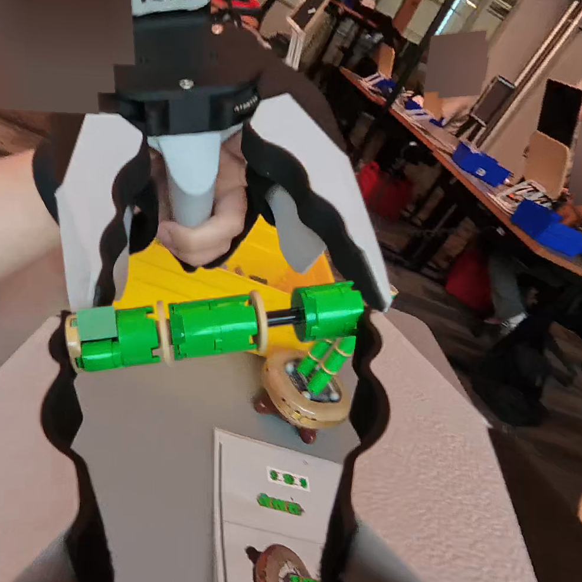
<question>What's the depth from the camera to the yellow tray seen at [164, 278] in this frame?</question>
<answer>499 millimetres</answer>
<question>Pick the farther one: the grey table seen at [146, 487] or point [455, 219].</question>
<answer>Point [455, 219]</answer>
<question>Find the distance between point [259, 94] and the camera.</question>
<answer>211 millimetres</answer>
